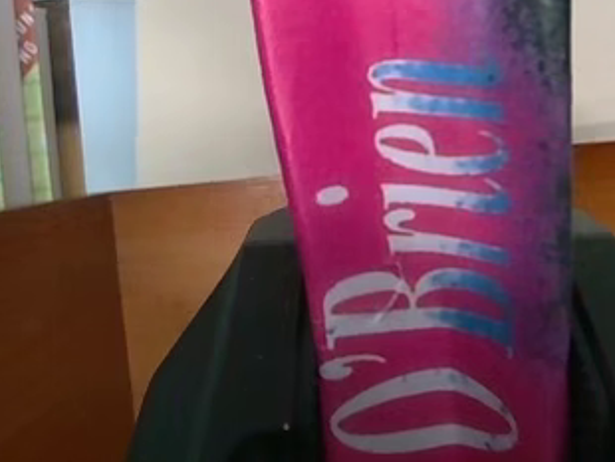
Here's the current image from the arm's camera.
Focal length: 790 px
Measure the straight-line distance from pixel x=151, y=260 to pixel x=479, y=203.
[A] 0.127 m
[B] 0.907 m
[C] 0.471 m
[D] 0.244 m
D
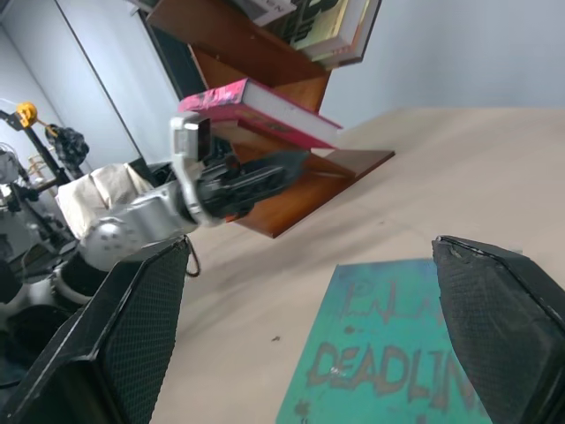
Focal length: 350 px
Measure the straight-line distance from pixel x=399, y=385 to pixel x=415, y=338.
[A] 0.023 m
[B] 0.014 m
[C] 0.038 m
C
